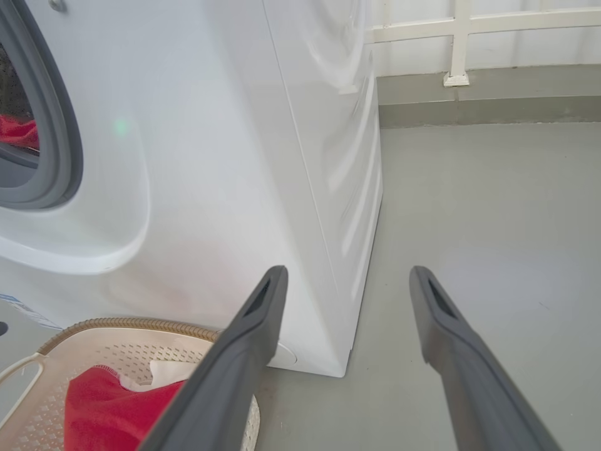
Which one's nearer, the spot at column 412, row 21 or the spot at column 249, row 106? Answer: the spot at column 249, row 106
How far does the camera sit from the spot at column 102, row 313? Answer: 428 millimetres
The spot at column 27, row 323 to the spot at column 412, row 21, how far? Answer: 1129 millimetres
Camera-to-spot at column 498, row 272 range? Answer: 447 millimetres
Need depth of the spot at column 27, row 323 from the camera. Answer: 650 millimetres
What's nearer the camera in this picture, the spot at column 309, row 116 or the spot at column 354, row 409? Answer: the spot at column 309, row 116
